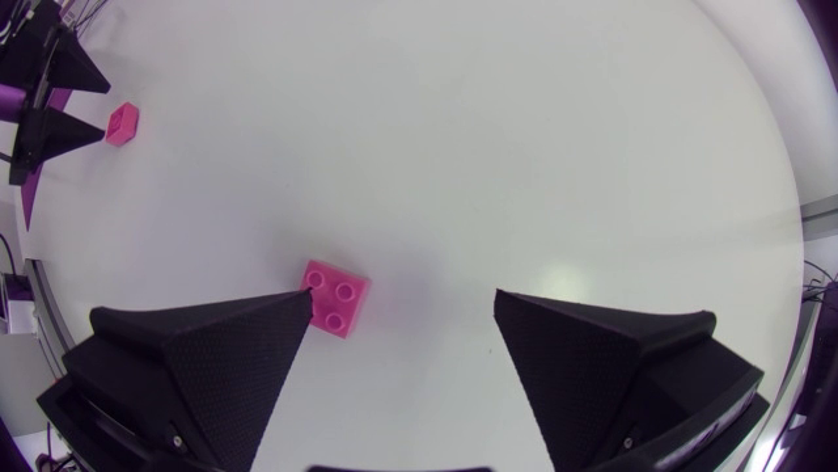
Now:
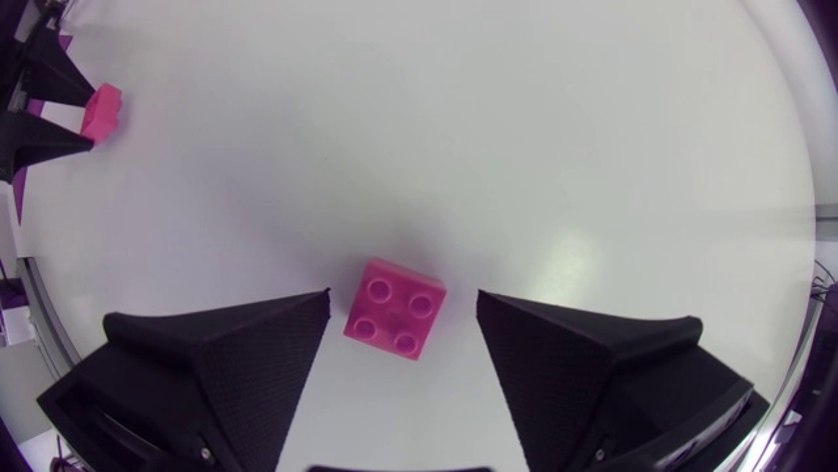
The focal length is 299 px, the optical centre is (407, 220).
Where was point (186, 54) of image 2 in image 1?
[190, 97]
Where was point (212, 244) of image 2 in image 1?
[204, 250]
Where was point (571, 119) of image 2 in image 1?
[488, 148]
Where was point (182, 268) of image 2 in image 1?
[179, 269]
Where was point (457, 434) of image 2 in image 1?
[395, 421]
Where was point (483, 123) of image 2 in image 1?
[409, 156]
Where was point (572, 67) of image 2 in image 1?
[494, 102]
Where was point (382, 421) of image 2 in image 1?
[329, 403]
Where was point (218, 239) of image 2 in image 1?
[208, 246]
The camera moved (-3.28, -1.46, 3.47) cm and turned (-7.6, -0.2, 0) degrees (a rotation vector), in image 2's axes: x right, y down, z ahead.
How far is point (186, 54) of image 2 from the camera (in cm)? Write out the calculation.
In image 1: (190, 97)
Lens distortion: too large to triangulate
Depth by eye ≈ 13.5 cm
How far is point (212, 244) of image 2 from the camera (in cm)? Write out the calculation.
In image 1: (204, 250)
Lens distortion: too large to triangulate
Depth by eye ≈ 13.1 cm
